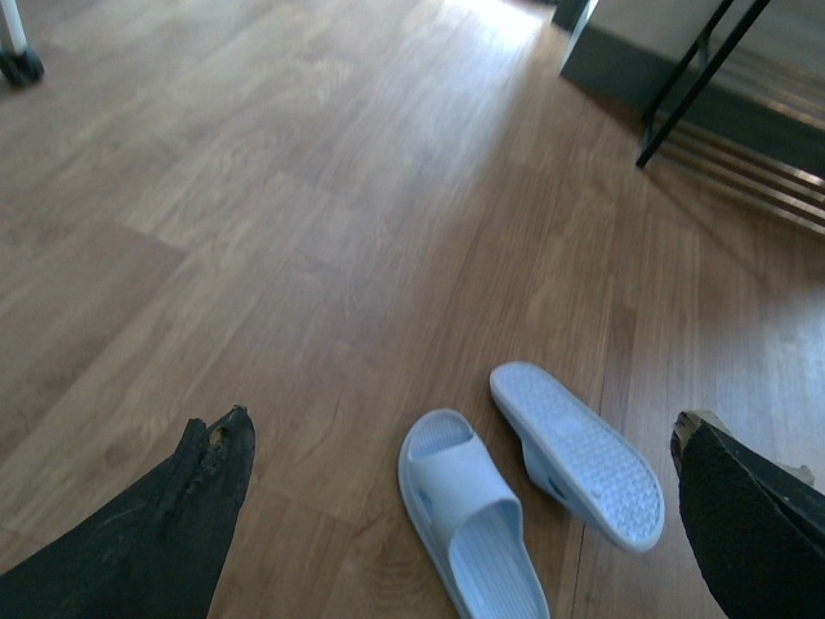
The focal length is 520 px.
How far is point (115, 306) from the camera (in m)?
0.567
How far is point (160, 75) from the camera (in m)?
0.819
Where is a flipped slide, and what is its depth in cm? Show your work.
Location: (576, 453)
Edge pixels: (490, 384), (661, 531)
Size in pixels = √((661 - 490)² + (531 - 384)²) = 225 px
Actual size ≈ 21.9 cm
Depth = focal length × actual size / size in pixels = 520 × 21.9 / 225 = 50.6 cm
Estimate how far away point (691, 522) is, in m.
0.090
